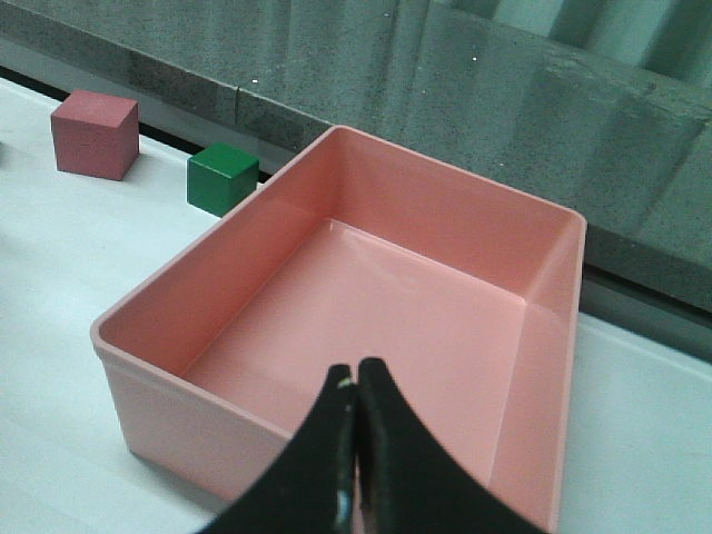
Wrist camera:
The surface at 345,512 lies at roughly 6 centimetres from the camera.
Relative to the camera, the surface at 586,304 sits at a depth of 52 centimetres.
When the surface at 231,496 and the surface at 633,330 are compared by camera distance, the farther is the surface at 633,330.
